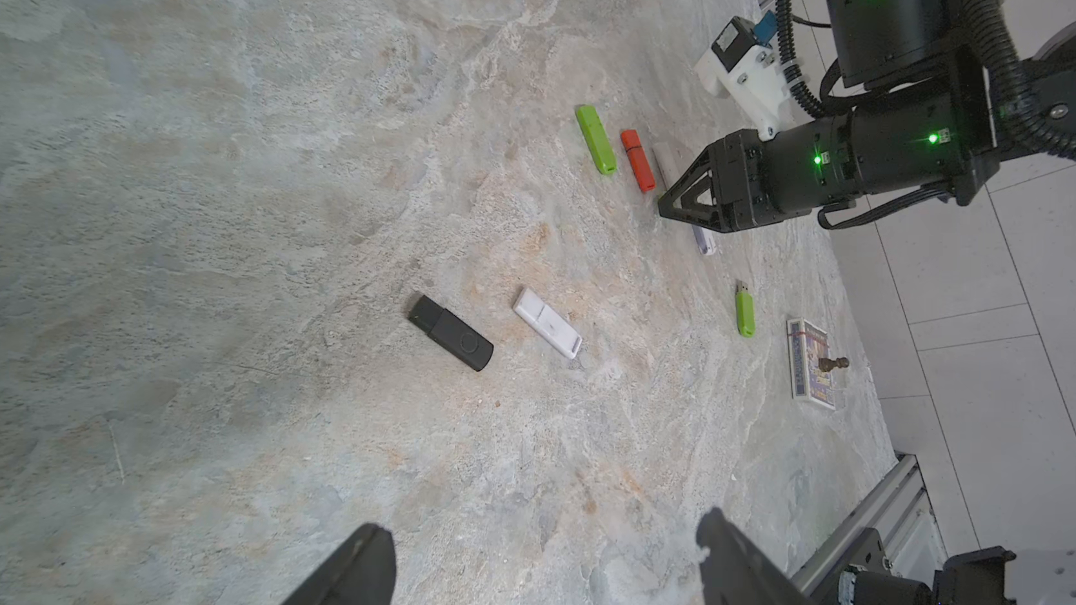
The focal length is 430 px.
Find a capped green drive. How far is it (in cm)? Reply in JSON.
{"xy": [596, 140], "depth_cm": 36.0}
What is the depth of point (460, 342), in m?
0.25
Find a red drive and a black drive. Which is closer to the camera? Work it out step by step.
Red drive: at (637, 159), depth ≈ 39.1 cm
Black drive: at (451, 333), depth ≈ 24.7 cm
Depths: 24.7 < 39.1
Answer: black drive
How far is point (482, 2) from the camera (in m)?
0.33
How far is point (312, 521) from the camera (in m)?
0.19
